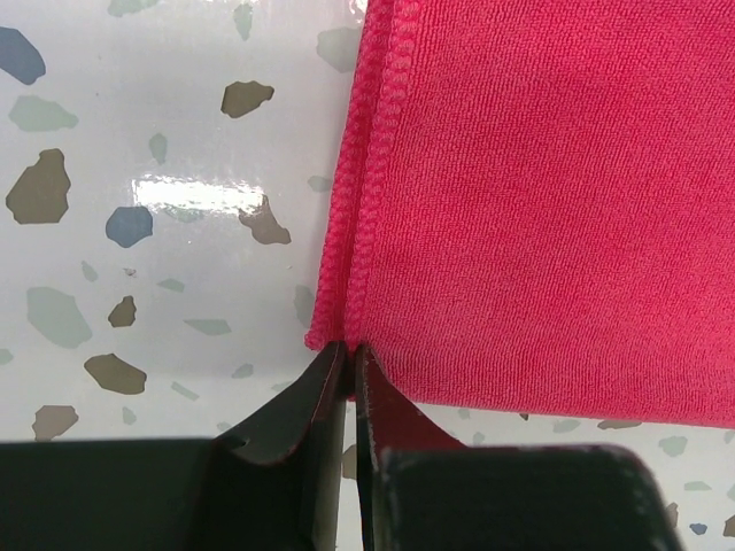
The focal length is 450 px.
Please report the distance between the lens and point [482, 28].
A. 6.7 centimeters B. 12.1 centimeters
B
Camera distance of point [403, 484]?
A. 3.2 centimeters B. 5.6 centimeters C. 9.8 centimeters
A
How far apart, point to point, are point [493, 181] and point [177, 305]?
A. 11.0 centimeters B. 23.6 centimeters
A
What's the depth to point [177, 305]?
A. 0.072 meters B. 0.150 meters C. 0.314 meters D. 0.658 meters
B
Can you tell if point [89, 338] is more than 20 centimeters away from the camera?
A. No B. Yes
A
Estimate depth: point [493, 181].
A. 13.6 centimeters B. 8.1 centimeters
A
